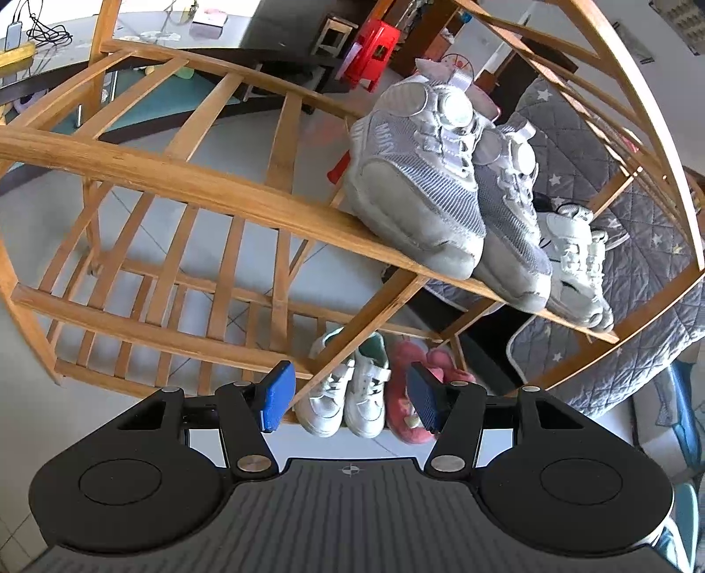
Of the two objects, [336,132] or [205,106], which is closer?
[205,106]

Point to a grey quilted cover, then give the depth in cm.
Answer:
(617, 211), 43.2 cm

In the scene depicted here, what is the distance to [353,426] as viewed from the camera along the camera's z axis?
19.00 inches

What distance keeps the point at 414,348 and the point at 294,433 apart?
288 mm

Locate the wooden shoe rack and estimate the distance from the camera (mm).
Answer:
(176, 180), 143 mm

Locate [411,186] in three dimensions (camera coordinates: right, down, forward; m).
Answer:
(0.032, -0.054, 0.164)

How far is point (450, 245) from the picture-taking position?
153 millimetres

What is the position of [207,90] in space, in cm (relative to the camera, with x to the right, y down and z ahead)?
(-46.7, -65.4, 85.6)

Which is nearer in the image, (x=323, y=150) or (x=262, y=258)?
(x=262, y=258)

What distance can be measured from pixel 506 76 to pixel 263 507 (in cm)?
528.8

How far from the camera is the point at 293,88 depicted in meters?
0.285

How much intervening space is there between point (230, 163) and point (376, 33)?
1.486 m

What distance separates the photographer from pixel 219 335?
301mm

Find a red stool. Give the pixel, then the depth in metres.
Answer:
(374, 49), 1.644 metres

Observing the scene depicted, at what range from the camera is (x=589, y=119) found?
297 millimetres

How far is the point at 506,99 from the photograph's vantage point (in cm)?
376.1

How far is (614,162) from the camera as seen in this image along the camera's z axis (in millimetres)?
397

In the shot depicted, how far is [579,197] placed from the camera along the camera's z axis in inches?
18.40

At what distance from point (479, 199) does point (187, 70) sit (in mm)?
1123

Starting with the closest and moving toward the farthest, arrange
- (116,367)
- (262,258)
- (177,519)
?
(177,519)
(116,367)
(262,258)
